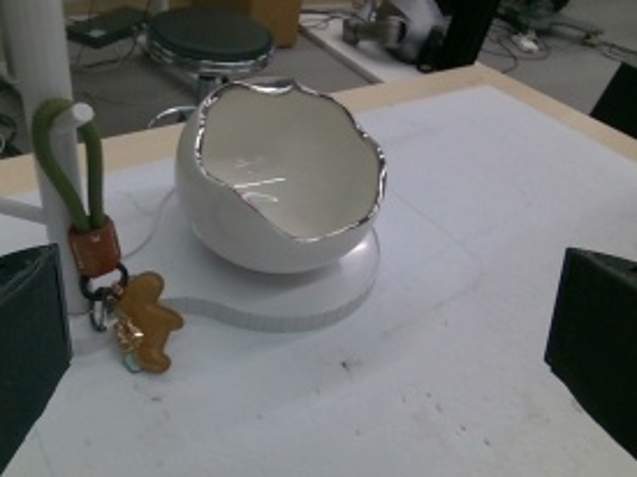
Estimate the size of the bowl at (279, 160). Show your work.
True size ≈ 13.4 cm
Edge pixels: (177, 175), (385, 175)
Size in pixels = 385 - 177 = 208 px
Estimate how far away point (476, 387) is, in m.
0.310
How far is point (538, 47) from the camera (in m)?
2.960
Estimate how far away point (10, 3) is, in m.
0.183
